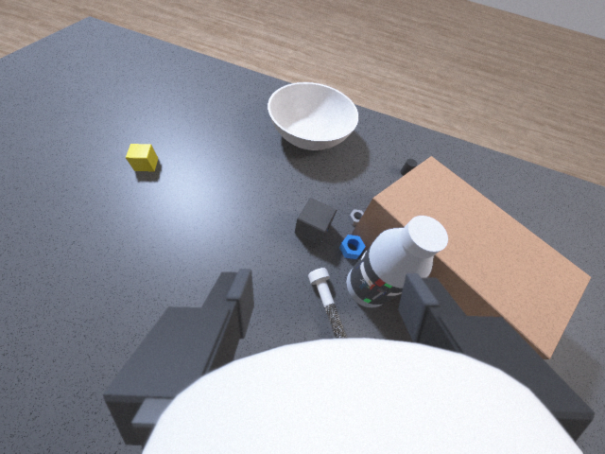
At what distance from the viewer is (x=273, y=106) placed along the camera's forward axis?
0.385 meters

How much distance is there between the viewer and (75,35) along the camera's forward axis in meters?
0.480

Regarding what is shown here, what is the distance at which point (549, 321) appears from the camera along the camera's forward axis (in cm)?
21.1

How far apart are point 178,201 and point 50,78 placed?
343mm

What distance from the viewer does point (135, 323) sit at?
247 mm

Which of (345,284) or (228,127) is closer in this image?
(345,284)

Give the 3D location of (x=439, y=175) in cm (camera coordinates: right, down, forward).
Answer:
(15.5, -5.9, 28.3)

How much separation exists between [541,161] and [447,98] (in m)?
0.794

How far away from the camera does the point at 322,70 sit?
1975 millimetres

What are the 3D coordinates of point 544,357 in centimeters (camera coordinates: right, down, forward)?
(19.2, 10.4, 19.8)

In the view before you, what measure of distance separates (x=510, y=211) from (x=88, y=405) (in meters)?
0.558

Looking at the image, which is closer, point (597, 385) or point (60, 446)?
point (60, 446)

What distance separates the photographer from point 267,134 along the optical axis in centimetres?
40.4

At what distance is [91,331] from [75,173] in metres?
0.213

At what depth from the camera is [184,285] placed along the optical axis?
0.890ft

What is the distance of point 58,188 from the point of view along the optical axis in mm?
312

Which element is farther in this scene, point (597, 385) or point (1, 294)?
point (597, 385)
